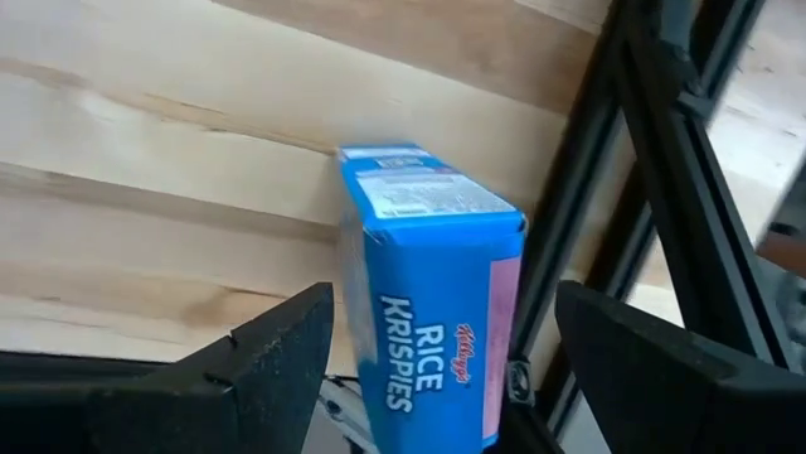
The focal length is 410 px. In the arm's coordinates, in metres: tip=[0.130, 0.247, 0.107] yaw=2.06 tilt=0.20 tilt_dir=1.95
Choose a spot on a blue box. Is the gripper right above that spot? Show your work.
Blue box: pixel (432, 232)
Where the gripper would land: (450, 296)
Gap right in the picture ≈ -0.006 m
Gap up in the picture ≈ 0.020 m
Picture right, in the arm's axes = (cos(yaw), sin(yaw)) = (cos(2.06), sin(2.06)) = (-0.470, 0.883)
Picture up, in the arm's axes = (-sin(yaw), cos(yaw)) = (-0.883, -0.470)
Move = gap right × picture right + gap up × picture up = -0.006 × (-0.470, 0.883) + 0.020 × (-0.883, -0.470) = (-0.015, -0.015) m
Goal = tip + move = (0.130, 0.247) + (-0.015, -0.015) = (0.115, 0.232) m
Distance to move = √((-0.015)² + (-0.015)²) = 0.021 m
Lined up (within 0.02 m)? 0.021 ≥ 0.02, so no
